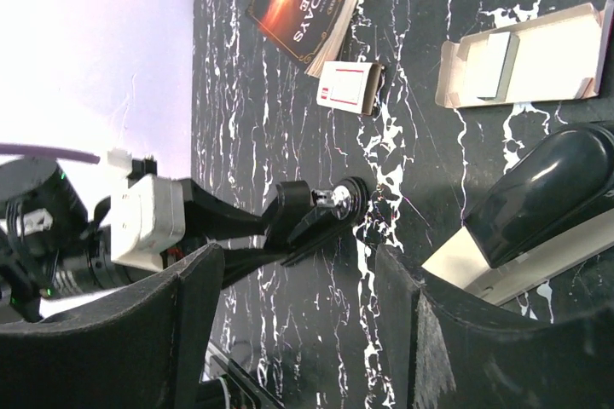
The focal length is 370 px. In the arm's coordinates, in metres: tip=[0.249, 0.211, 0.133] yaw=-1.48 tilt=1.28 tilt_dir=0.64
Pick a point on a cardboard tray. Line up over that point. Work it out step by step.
Cardboard tray: at (552, 51)
Where the gripper would land: (483, 246)
Offset right in the image: about 0.046 m
Offset up in the image: about 0.093 m
Image right, in the arm's axes = (cos(yaw), sin(yaw)) = (cos(-1.48), sin(-1.48)) = (0.091, -0.996)
Image up, in the arm's axes = (-sin(yaw), cos(yaw)) = (0.996, 0.091)
Move = offset right * image right + offset up * image up = 0.046 * (0.091, -0.996) + 0.093 * (0.996, 0.091) = (0.097, -0.037) m
New position = tip + move = (0.249, 0.211) + (0.097, -0.037) = (0.346, 0.174) m
Length of the move = sqrt(0.097^2 + (-0.037)^2) = 0.104 m
Lined up before the move (within 0.02 m)? 0.104 >= 0.02, so no
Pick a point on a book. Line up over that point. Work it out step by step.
Book: at (300, 21)
Where the gripper would land: (483, 246)
Offset right in the image: about -0.174 m
Offset up in the image: about 0.219 m
Image right, in the arm's axes = (cos(yaw), sin(yaw)) = (cos(-1.48), sin(-1.48)) = (0.091, -0.996)
Image up, in the arm's axes = (-sin(yaw), cos(yaw)) = (0.996, 0.091)
Move = offset right * image right + offset up * image up = -0.174 * (0.091, -0.996) + 0.219 * (0.996, 0.091) = (0.202, 0.193) m
New position = tip + move = (0.249, 0.211) + (0.202, 0.193) = (0.451, 0.404) m
Length of the move = sqrt(0.202^2 + 0.193^2) = 0.279 m
Lined up before the move (within 0.02 m)? 0.279 >= 0.02, so no
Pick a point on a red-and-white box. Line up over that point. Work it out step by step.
Red-and-white box: at (347, 86)
Where the gripper would land: (483, 246)
Offset right in the image: about -0.107 m
Offset up in the image: about 0.129 m
Image right, in the arm's axes = (cos(yaw), sin(yaw)) = (cos(-1.48), sin(-1.48)) = (0.091, -0.996)
Image up, in the arm's axes = (-sin(yaw), cos(yaw)) = (0.996, 0.091)
Move = offset right * image right + offset up * image up = -0.107 * (0.091, -0.996) + 0.129 * (0.996, 0.091) = (0.119, 0.118) m
New position = tip + move = (0.249, 0.211) + (0.119, 0.118) = (0.368, 0.329) m
Length of the move = sqrt(0.119^2 + 0.118^2) = 0.168 m
Lined up before the move (within 0.02 m)? 0.168 >= 0.02, so no
